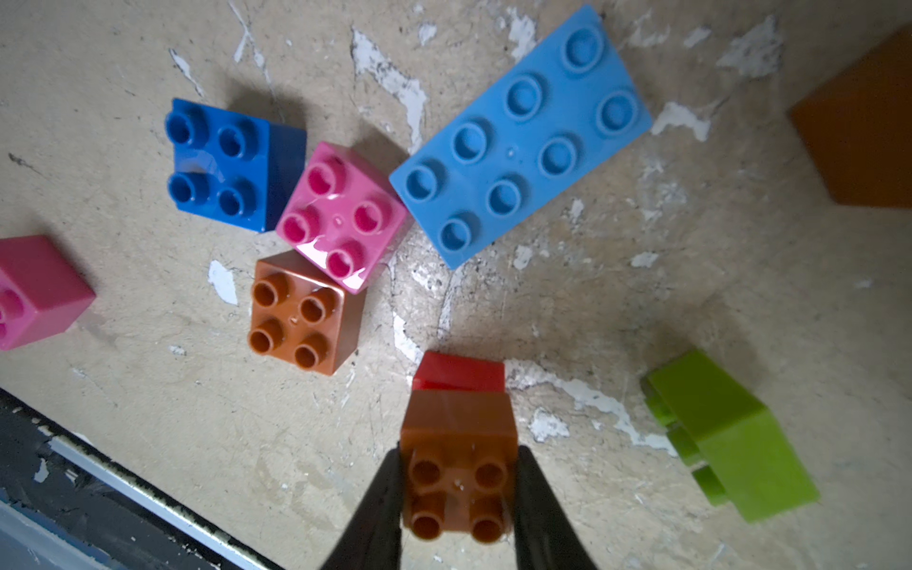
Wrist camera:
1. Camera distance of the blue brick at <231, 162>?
The camera is 9.7 cm from the blue brick at <231, 162>.
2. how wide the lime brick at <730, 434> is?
Close to 2.6 cm.
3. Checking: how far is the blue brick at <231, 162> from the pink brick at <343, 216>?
3.7 cm
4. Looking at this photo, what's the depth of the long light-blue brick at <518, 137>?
The long light-blue brick at <518, 137> sits about 8.4 cm away.
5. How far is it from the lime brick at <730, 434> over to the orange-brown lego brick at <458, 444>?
Best guess: 7.2 cm.
